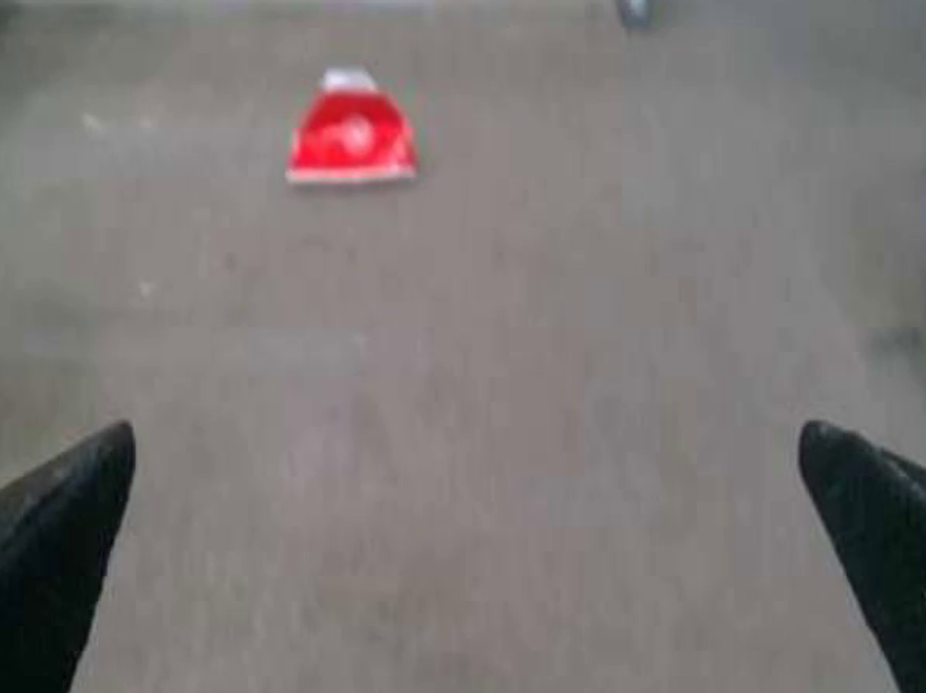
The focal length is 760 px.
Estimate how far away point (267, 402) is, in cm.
70.3
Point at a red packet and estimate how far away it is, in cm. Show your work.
Location: (353, 140)
Opposite edges: (300, 126), (410, 126)
Apparent size = 410 - 300 = 110 px
True size ~ 14.4 cm
Depth = focal length * true size / apparent size = 760 * 14.4 / 110 = 99.5 cm
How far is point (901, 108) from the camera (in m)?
0.994
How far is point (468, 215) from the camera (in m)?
0.887
